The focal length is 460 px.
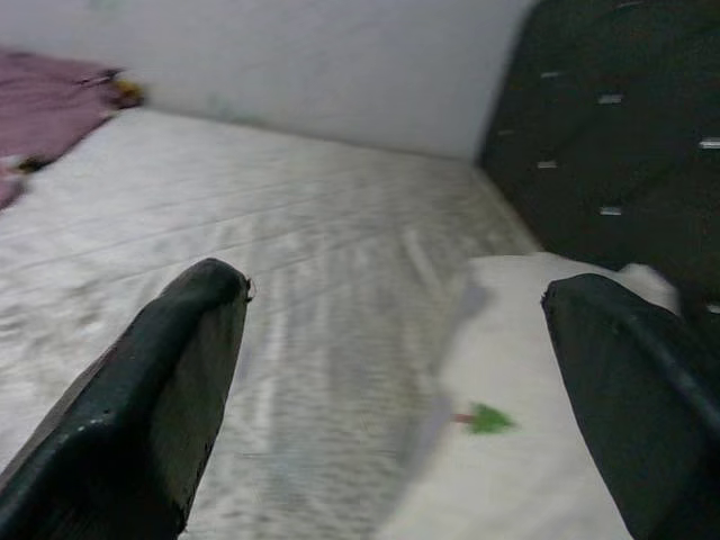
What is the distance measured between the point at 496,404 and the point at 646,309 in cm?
40.5

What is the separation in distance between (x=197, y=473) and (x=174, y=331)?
0.028 m

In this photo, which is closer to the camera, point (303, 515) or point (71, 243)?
point (303, 515)

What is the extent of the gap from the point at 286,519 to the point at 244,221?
58.9 cm

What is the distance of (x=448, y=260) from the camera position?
938mm

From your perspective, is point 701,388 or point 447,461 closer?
point 701,388

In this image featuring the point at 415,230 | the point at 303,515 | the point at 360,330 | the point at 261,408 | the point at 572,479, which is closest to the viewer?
the point at 572,479

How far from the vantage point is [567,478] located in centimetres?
37.8

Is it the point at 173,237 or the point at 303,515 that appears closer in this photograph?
the point at 303,515

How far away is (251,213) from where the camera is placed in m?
0.939

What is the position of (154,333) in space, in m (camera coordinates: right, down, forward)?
(-0.030, 0.010, 0.067)

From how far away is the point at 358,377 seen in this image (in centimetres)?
62.3

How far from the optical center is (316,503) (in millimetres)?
467

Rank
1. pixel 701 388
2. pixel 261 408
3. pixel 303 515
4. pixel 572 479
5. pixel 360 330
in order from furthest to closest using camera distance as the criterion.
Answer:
1. pixel 360 330
2. pixel 261 408
3. pixel 303 515
4. pixel 572 479
5. pixel 701 388

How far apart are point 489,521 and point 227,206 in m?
0.758

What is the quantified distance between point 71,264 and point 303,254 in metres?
0.366

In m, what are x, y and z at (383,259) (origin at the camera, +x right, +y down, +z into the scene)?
(0.047, -0.013, 0.893)

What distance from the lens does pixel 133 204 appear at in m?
0.882

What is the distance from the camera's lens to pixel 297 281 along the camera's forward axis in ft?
2.550

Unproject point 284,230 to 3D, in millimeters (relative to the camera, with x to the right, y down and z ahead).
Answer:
(-147, -71, 908)

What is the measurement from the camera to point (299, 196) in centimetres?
104.9

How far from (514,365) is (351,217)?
0.593 metres

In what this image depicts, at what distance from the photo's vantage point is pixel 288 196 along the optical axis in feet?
3.405
